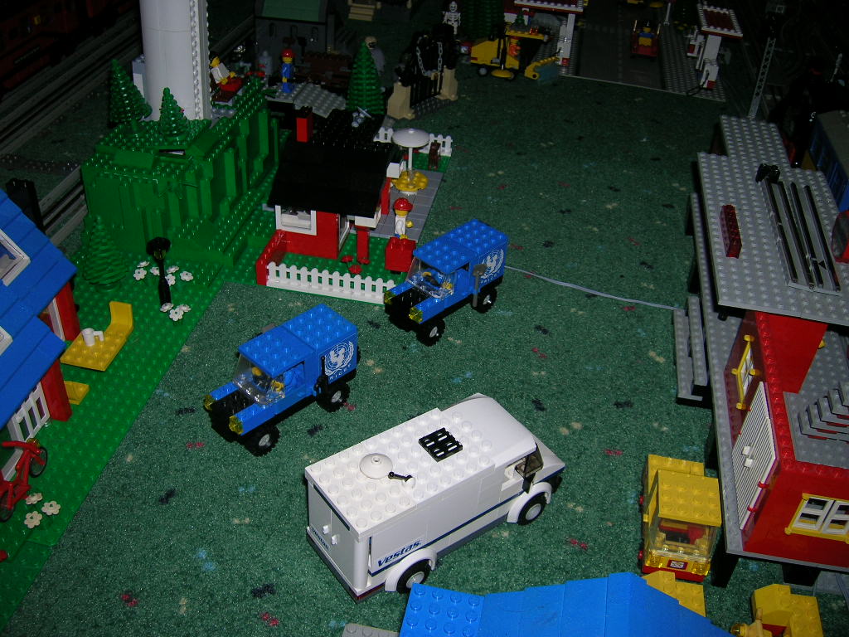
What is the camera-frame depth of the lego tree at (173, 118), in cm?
64.5
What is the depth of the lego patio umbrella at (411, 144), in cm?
72.0
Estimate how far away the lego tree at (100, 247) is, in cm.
58.7
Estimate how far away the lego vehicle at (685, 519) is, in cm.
43.9
